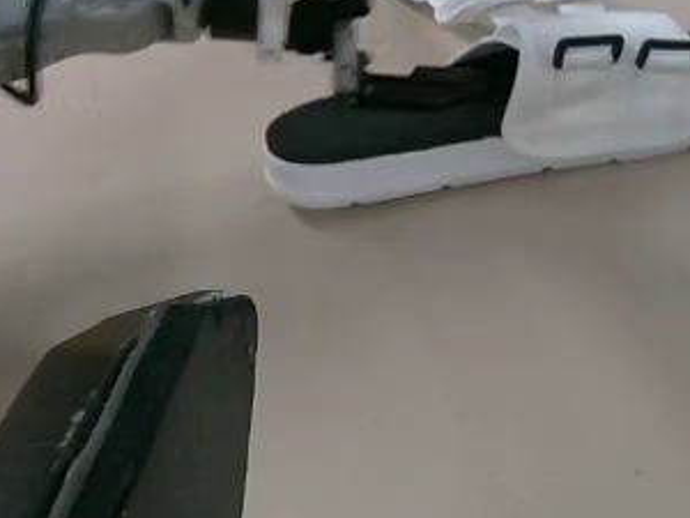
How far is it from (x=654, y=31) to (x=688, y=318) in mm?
143

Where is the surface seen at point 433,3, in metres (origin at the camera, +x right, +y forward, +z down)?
(0.057, 0.583, -0.167)

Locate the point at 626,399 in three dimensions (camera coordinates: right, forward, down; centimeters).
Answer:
(10.0, 31.5, 5.0)

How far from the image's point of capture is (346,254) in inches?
16.13

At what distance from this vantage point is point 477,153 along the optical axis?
41.7cm

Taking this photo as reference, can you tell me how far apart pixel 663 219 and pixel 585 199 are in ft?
0.126

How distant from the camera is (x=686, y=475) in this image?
0.285 m

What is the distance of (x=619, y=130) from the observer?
16.20 inches

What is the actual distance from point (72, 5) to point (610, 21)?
23.1 centimetres

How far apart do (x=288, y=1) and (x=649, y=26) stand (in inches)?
6.65

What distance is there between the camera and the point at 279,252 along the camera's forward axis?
421 mm

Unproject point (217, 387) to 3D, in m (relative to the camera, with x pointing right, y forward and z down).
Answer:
(-0.012, 0.088, 0.012)

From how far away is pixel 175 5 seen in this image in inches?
14.88

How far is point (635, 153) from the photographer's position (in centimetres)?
41.9

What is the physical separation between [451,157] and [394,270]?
6.3 cm

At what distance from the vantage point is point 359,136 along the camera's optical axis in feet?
1.403

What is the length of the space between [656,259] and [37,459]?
34.0 centimetres

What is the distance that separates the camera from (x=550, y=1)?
19.65 inches
